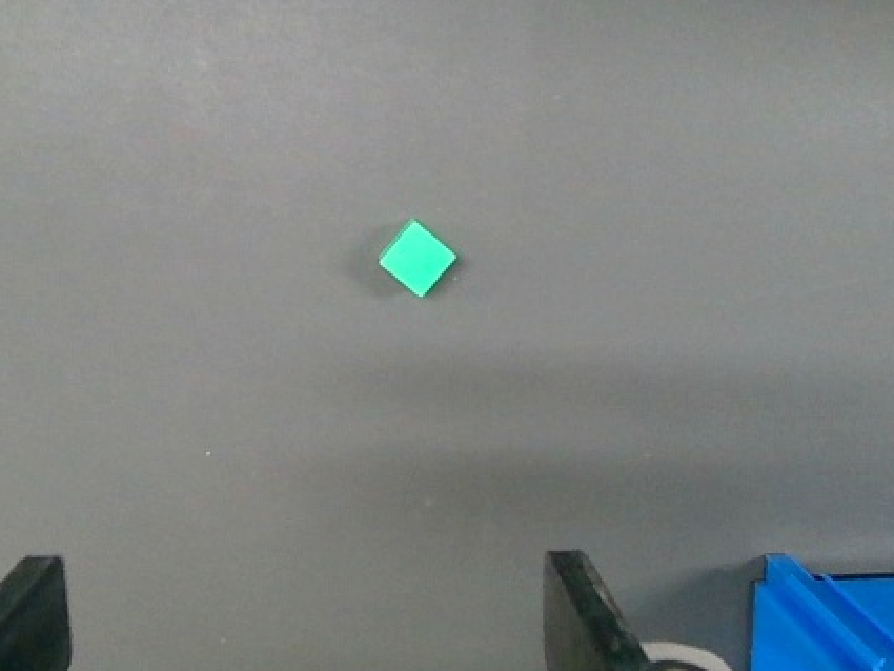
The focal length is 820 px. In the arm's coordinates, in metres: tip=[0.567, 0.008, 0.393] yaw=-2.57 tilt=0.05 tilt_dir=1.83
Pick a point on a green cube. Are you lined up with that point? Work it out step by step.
Green cube: at (417, 257)
Going straight down, the gripper lands at: (353, 314)
Gap right in the image: about 0.042 m
Gap up in the image: about 0.040 m
Image right, in the arm's axes = (cos(yaw), sin(yaw)) = (cos(-2.57), sin(-2.57)) = (-0.841, -0.541)
Image up, in the arm's axes = (-sin(yaw), cos(yaw)) = (0.541, -0.841)
Move = gap right * image right + gap up * image up = 0.042 * (-0.841, -0.541) + 0.040 * (0.541, -0.841) = (-0.014, -0.056) m
New position = tip + move = (0.567, 0.008) + (-0.014, -0.056) = (0.553, -0.048) m
Length of the move = sqrt((-0.014)^2 + (-0.056)^2) = 0.058 m
Lined up (within 0.02 m)? 0.058 >= 0.02, so no
